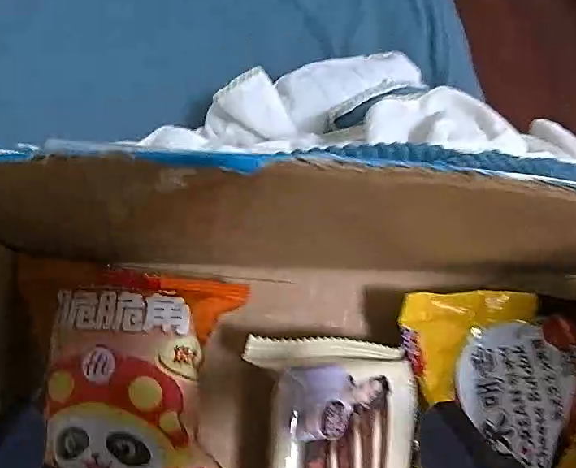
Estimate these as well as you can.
Question: need distance the surface at <135, 218> to the surface at <316, 448>
Give it in cm.
Answer: approx 10.0cm

Question: I'd like the distance from the camera to the surface at <573, 257>. Give it in cm.
Answer: 17.9cm.

Question: How far away from the viewer does the surface at <135, 218> sit in cm?
Answer: Its depth is about 12.7cm.

